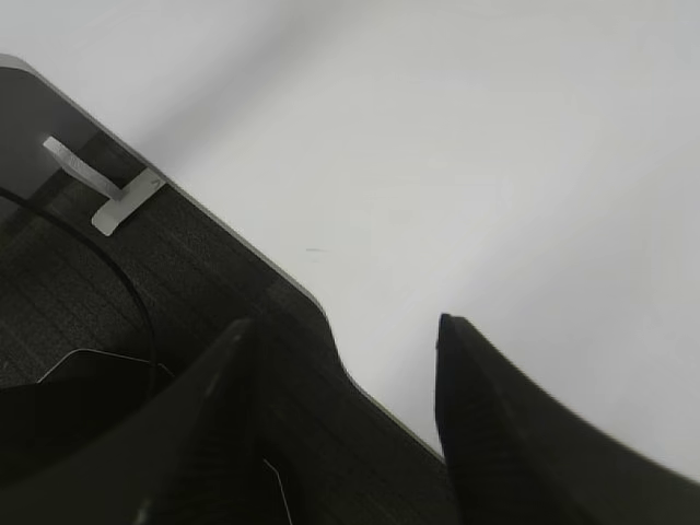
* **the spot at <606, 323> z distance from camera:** 32.9 centimetres
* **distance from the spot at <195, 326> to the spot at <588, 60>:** 106.2 centimetres
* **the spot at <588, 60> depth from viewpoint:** 41.4 centimetres
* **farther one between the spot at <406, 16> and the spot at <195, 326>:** the spot at <195, 326>
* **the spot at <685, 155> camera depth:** 37.6 centimetres
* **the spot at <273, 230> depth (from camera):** 36.2 centimetres
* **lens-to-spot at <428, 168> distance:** 37.8 centimetres
